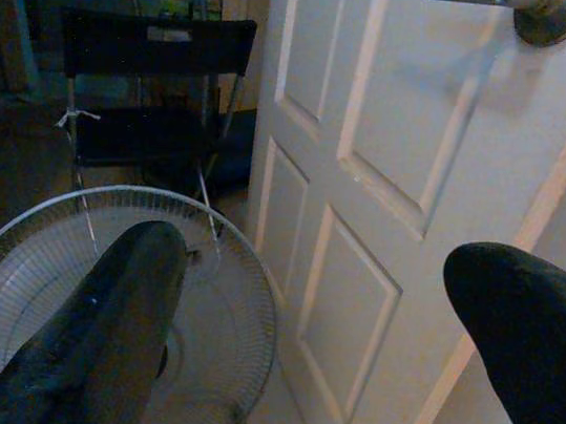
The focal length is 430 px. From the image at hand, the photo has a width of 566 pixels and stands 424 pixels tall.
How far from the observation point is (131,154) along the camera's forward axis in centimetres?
95.9

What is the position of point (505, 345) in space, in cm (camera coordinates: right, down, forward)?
(4.4, 2.6, 8.3)

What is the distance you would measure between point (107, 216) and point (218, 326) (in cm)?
21.5

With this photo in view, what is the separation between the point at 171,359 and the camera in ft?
1.892

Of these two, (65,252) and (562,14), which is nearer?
(562,14)

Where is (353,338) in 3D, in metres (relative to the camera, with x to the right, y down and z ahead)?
(0.109, 0.197, 0.661)

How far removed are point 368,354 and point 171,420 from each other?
0.296m

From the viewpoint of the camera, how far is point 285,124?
34.07 inches

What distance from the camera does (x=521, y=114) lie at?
1.177 feet

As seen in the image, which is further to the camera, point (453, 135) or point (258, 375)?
point (258, 375)

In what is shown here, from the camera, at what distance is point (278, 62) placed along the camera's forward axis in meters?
0.872

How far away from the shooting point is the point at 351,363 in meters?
0.671

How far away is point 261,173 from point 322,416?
1.754ft

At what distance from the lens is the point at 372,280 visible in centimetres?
59.8

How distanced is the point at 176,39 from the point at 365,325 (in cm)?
63.9

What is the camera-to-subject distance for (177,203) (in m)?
0.593

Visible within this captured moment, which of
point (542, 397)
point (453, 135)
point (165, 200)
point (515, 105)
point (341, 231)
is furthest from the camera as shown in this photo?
point (341, 231)

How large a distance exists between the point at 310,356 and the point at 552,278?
794 millimetres

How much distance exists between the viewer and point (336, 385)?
72.9cm

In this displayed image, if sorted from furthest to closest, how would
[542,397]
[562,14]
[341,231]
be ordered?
1. [341,231]
2. [562,14]
3. [542,397]

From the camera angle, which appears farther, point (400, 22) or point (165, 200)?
point (165, 200)

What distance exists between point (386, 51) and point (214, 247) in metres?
0.344

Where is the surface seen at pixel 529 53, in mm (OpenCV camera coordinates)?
(201, -130, 348)
